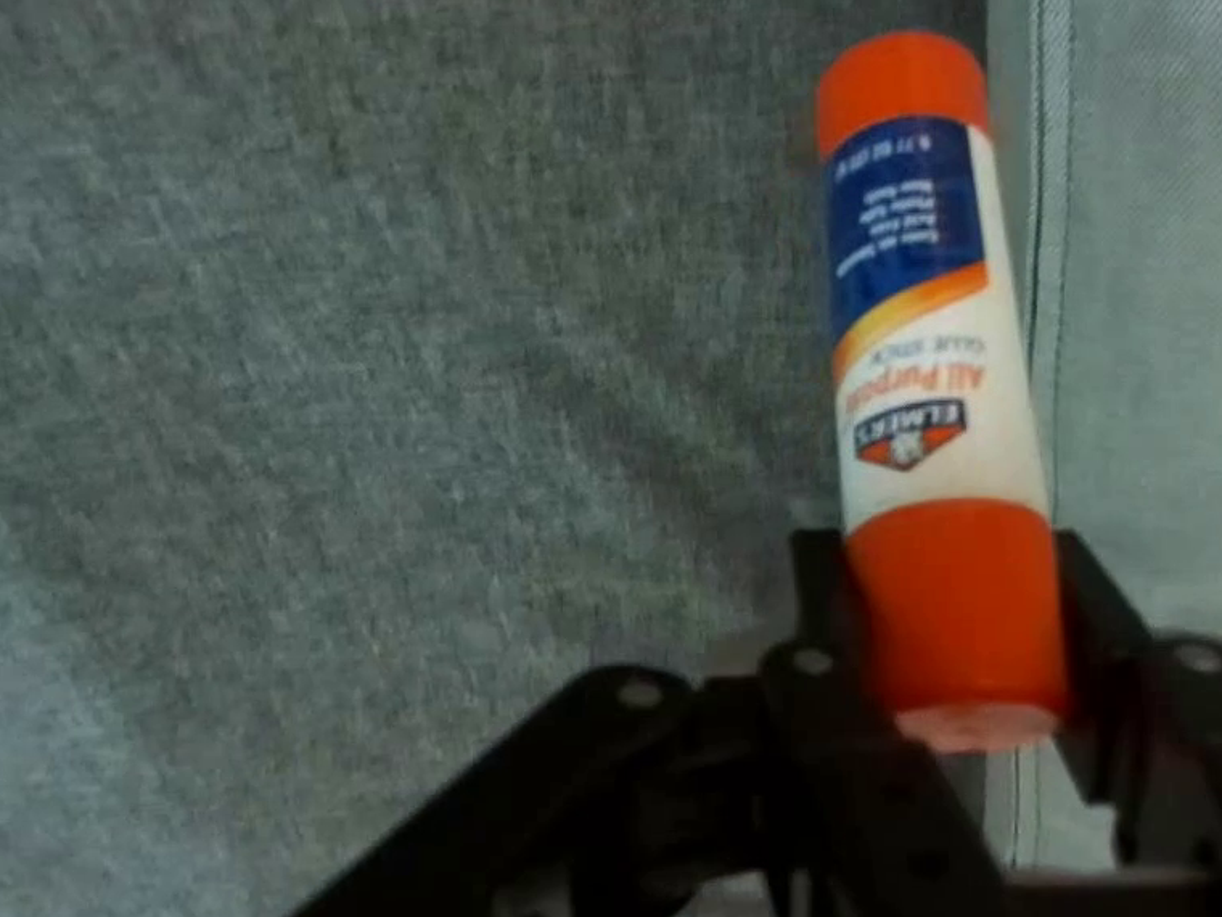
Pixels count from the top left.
How long is it, the orange-capped glue stick near (943, 475)?
It's 0.106 metres long.
Does the orange-capped glue stick near (943, 475) stretch wider than 0.01 metres? Return a boolean.
true
Along the viewing direction, how far away is the orange-capped glue stick near (943, 475)?
0.151 metres from the camera.
